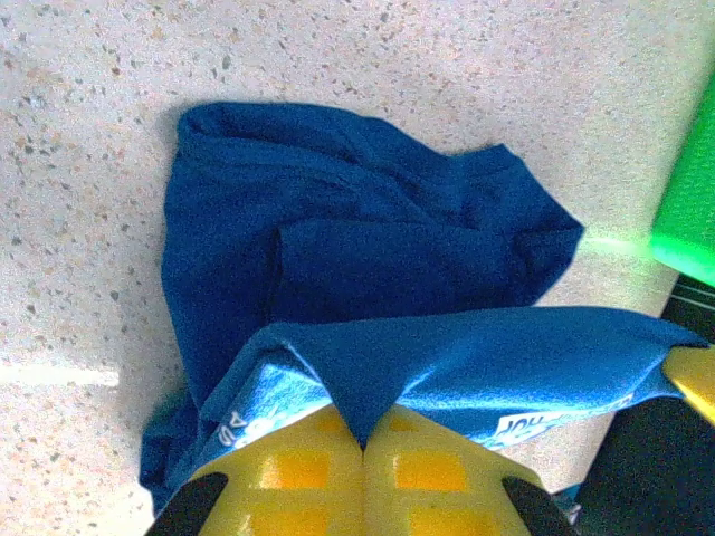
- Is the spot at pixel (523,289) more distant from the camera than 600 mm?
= no
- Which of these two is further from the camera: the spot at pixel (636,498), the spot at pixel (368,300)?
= spot at pixel (636,498)
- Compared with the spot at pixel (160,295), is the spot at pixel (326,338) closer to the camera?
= yes
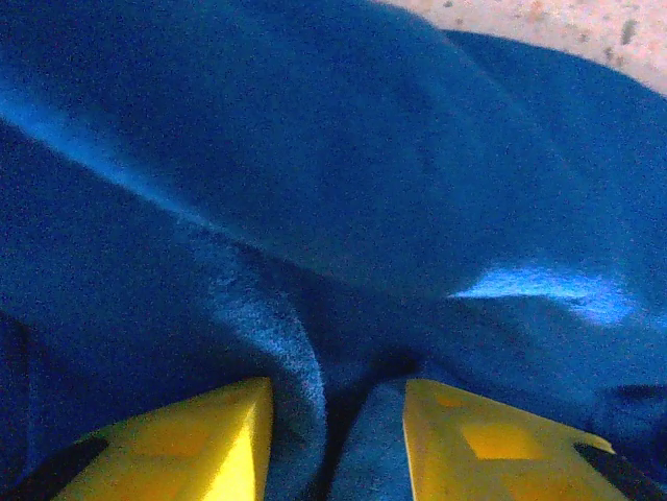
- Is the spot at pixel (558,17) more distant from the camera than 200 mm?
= no
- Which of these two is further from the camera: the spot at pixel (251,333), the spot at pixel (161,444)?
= spot at pixel (251,333)
